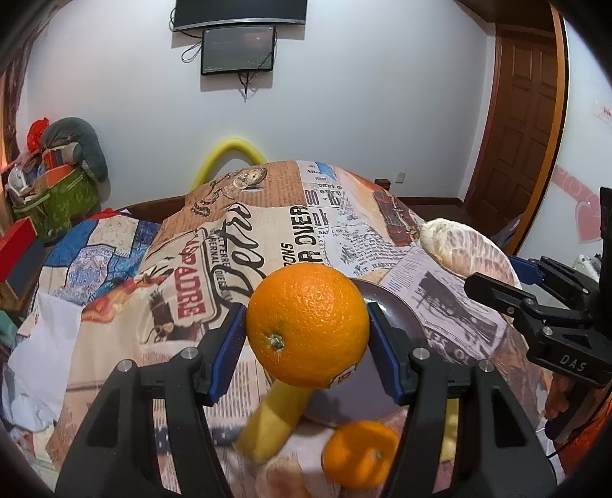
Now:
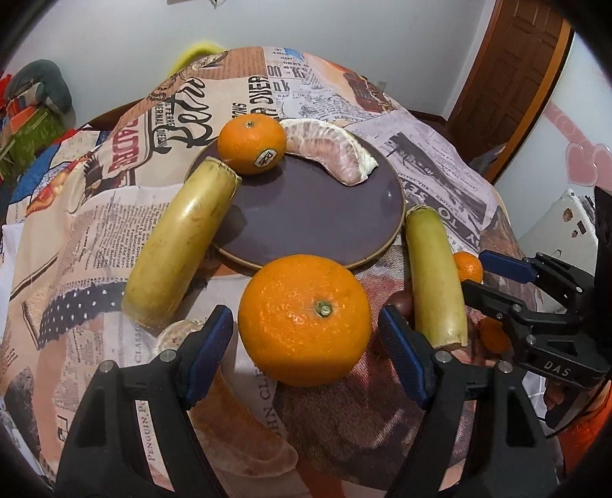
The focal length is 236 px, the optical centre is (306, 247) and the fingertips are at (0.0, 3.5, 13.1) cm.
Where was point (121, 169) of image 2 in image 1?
[193, 319]
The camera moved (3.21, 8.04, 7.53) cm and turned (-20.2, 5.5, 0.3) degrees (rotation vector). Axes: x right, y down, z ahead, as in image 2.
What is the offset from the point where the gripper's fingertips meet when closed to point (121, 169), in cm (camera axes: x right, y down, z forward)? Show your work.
Same point in image 1: (193, 319)
Lens distortion: too large to triangulate
Depth by eye ≈ 18.1 cm
Right of the camera ≈ -19.5 cm
Down from the camera ≈ -8.2 cm
Offset = (right, down, depth) − fingertips = (-19.5, -8.2, 18.1) − (0.0, 3.5, 13.1) = (-19.5, -11.7, 5.0) cm
If I closed now, would that point be between the fingertips? no
